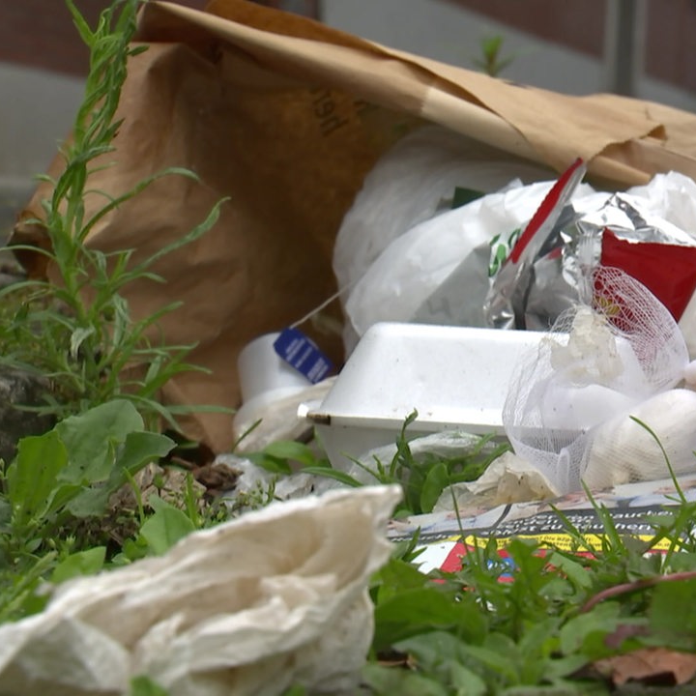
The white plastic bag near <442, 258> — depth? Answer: 46.3 inches.
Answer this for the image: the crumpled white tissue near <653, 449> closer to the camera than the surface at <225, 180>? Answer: Yes
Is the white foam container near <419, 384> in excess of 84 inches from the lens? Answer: No
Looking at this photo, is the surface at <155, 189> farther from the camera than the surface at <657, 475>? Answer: Yes
